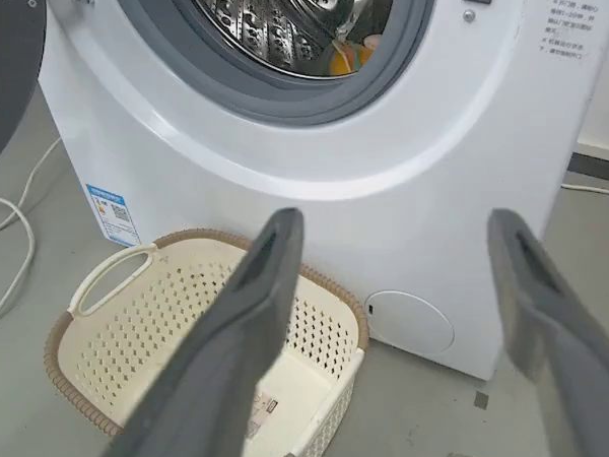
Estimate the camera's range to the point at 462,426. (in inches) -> 23.6 inches
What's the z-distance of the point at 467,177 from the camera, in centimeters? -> 42.3 centimeters
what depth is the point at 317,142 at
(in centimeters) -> 51.1 centimeters
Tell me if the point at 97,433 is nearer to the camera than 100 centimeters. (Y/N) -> Y
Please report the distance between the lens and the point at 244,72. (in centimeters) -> 56.4 centimeters
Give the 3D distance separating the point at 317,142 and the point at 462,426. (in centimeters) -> 38.6 centimeters
